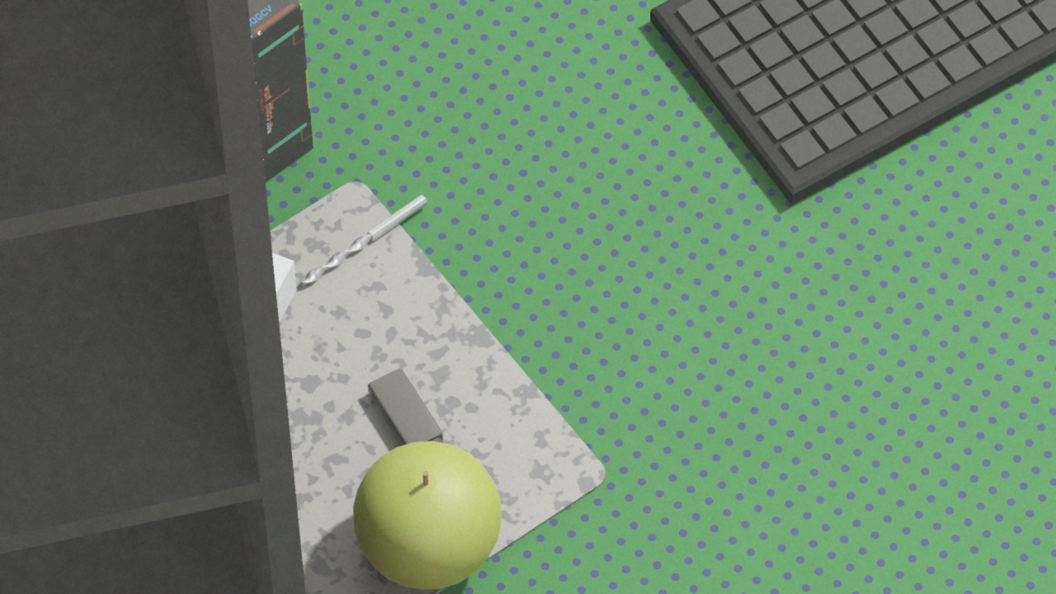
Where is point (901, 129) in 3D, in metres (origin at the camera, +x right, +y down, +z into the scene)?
(0.186, -0.083, 2.337)

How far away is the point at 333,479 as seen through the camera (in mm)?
2251

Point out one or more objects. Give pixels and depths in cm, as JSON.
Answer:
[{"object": "plug", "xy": [404, 409], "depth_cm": 225.9}]

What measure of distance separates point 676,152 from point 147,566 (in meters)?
0.350

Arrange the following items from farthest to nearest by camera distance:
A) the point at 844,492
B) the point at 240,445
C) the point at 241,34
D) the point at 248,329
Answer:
the point at 844,492, the point at 240,445, the point at 248,329, the point at 241,34

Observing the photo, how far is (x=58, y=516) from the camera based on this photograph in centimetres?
194.9

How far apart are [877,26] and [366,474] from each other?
14.68 inches

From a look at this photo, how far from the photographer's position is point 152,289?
2.003 metres

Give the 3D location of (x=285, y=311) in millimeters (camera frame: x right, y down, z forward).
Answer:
(-119, 7, 2296)

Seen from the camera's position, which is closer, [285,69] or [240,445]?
[240,445]

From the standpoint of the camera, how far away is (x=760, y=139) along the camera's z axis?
7.657 feet

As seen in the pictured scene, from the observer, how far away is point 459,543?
217.6 centimetres

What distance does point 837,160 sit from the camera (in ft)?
7.636

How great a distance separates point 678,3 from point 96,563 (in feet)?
1.394

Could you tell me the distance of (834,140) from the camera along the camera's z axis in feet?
7.644

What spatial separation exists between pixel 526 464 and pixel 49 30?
1.786 ft

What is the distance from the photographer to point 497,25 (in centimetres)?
238.5

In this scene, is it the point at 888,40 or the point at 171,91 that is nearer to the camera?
the point at 171,91
